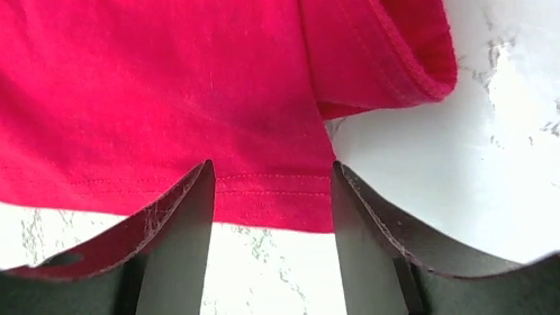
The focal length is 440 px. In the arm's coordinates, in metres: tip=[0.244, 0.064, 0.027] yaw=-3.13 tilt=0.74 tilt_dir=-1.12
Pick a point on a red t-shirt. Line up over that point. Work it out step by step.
Red t-shirt: pixel (145, 10)
Spot straight below the gripper: (283, 164)
Gap right in the image ≈ -0.047 m
Gap up in the image ≈ 0.055 m
Image right, in the arm's axes = (cos(yaw), sin(yaw)) = (cos(-3.13), sin(-3.13)) = (-1.000, -0.012)
Image up, in the arm's axes = (-sin(yaw), cos(yaw)) = (0.012, -1.000)
Move = gap right * image right + gap up * image up = -0.047 * (-1.000, -0.012) + 0.055 * (0.012, -1.000) = (0.048, -0.054) m
New position = tip + move = (0.244, 0.064) + (0.048, -0.054) = (0.292, 0.010) m
Distance to move = sqrt(0.048^2 + (-0.054)^2) = 0.072 m
Lined up before moving (within 0.02 m)? 0.072 >= 0.02, so no
